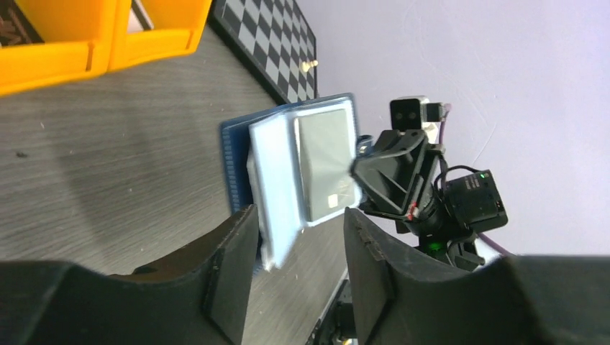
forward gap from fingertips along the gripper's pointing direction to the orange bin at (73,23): 135mm.
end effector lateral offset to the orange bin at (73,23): Left by 157mm.
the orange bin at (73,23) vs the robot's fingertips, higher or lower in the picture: Higher.
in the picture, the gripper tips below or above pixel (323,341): Above.
